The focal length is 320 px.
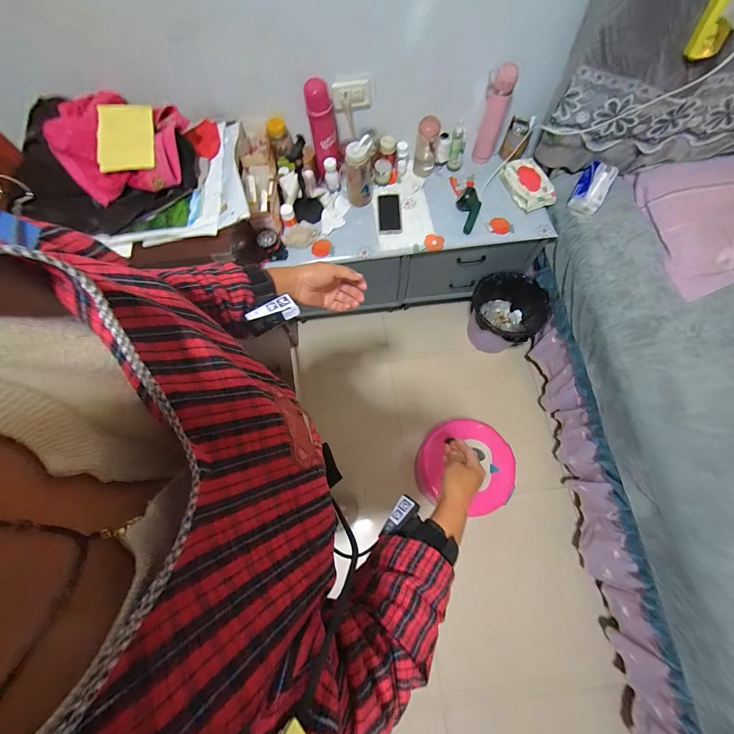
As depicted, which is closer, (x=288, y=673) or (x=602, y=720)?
(x=288, y=673)

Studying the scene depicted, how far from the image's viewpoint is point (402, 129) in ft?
3.576

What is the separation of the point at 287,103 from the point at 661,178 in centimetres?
125.1

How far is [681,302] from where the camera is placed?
94.4cm

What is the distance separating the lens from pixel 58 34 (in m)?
0.820

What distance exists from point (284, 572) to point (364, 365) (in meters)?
1.293

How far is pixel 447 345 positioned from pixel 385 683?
1.327m

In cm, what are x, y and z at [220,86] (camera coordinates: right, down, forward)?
(-45.8, -87.7, 101.0)

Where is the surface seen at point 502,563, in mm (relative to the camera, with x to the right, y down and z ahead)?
(555, 802, 1320)

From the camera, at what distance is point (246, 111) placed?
44.54 inches

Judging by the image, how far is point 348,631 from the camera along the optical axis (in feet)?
0.865

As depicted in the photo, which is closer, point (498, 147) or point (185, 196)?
point (185, 196)

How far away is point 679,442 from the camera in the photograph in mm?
821

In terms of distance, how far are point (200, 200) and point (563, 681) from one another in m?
1.938

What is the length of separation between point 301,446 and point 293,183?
43.11 inches

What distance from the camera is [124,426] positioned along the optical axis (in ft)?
0.598

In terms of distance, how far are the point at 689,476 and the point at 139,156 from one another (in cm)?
160.6

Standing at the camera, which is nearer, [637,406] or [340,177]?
[637,406]

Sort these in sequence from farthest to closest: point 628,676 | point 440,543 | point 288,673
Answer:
1. point 628,676
2. point 440,543
3. point 288,673

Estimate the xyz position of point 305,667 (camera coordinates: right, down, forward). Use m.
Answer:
(-0.036, 0.175, 0.188)

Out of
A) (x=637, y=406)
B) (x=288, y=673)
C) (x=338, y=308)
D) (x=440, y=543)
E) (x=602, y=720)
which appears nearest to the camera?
(x=288, y=673)

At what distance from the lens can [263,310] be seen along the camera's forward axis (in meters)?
0.432

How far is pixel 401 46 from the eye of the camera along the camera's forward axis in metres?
0.889
